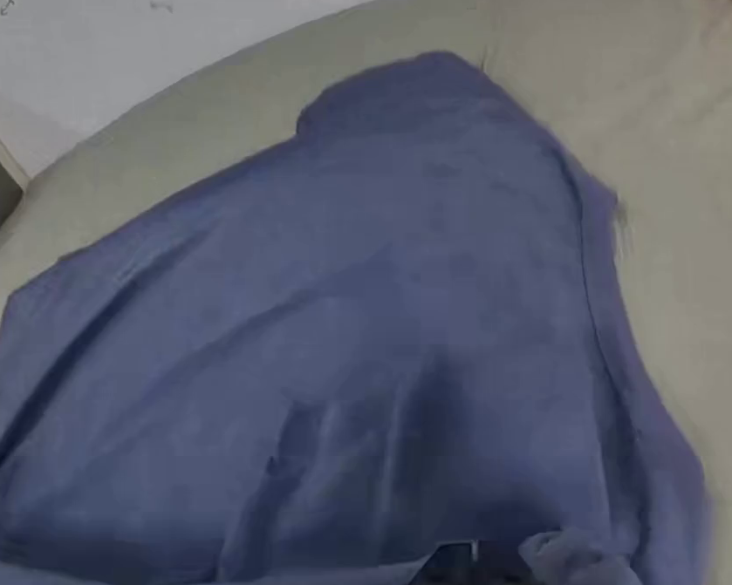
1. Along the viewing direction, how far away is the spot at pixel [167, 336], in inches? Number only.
13.9
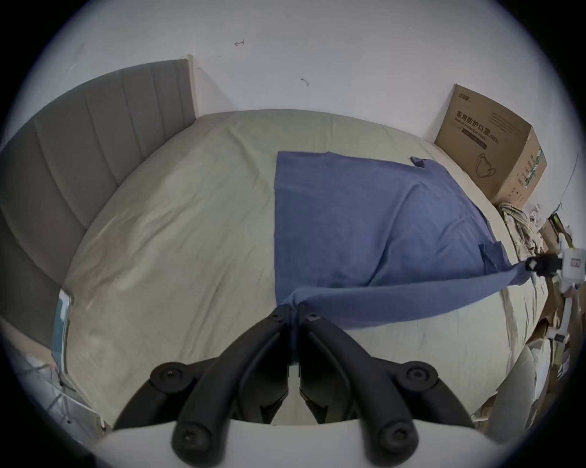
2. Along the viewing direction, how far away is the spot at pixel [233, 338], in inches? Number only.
6.3
